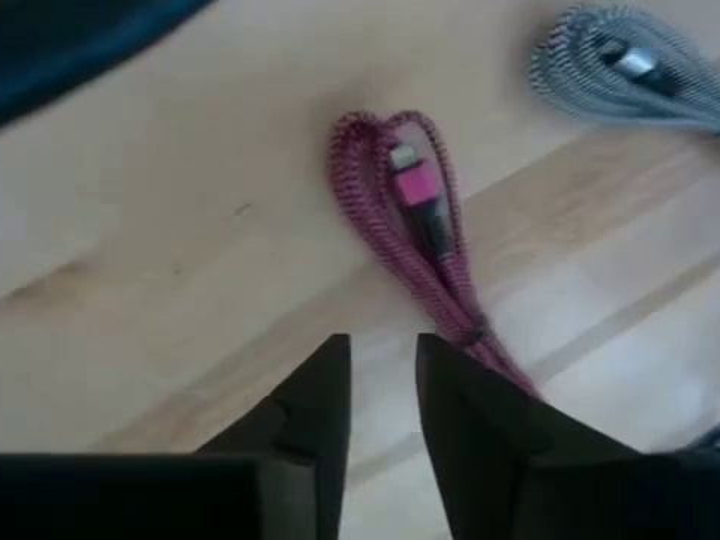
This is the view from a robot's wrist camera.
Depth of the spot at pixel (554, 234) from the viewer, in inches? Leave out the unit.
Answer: 7.3
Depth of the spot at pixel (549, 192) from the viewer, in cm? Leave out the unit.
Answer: 17.5
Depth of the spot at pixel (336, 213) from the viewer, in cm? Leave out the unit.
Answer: 15.0
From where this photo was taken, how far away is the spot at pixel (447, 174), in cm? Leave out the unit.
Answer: 15.5
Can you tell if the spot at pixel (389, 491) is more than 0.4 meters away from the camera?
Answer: No.
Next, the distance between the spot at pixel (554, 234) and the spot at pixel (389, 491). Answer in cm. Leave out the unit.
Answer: 13.2
